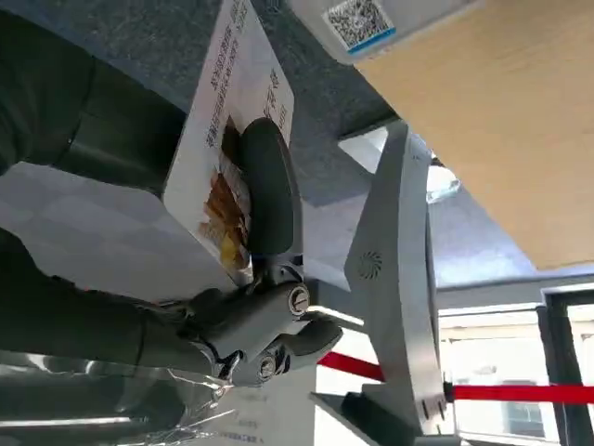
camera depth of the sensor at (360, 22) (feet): 0.5
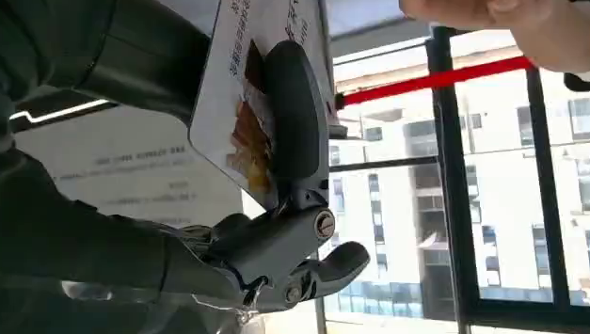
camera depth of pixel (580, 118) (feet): 9.5
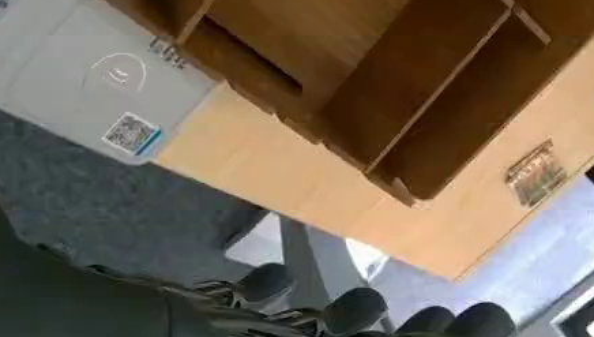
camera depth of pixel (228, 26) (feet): 0.9
